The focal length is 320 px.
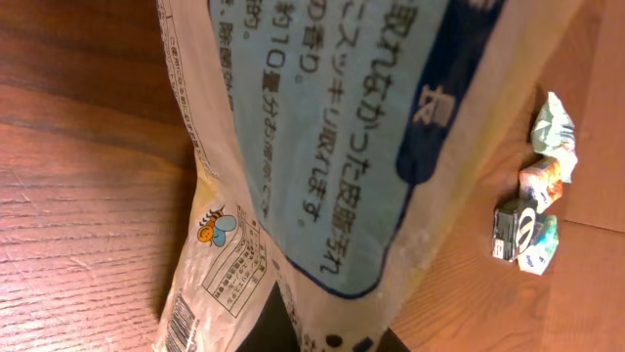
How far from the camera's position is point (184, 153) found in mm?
155

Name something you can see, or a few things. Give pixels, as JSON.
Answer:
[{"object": "snack bag", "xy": [322, 147]}]

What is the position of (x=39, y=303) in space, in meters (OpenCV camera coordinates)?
(-0.110, 0.053, 0.128)

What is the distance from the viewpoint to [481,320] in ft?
1.317

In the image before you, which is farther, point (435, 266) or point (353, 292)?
point (435, 266)

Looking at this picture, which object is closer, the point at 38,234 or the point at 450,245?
the point at 38,234

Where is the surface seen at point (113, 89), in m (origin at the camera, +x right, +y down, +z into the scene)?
(-0.083, -0.036, 0.134)

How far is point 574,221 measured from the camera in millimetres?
577

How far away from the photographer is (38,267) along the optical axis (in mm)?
127

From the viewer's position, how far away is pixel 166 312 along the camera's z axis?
0.504ft

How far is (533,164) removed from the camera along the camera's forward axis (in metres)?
0.420

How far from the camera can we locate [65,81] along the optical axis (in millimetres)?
124

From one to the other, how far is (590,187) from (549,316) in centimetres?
24.8

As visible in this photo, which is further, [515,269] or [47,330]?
[515,269]

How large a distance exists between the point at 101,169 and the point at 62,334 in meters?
0.073

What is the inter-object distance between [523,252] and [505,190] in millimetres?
87

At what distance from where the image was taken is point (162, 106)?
146 millimetres
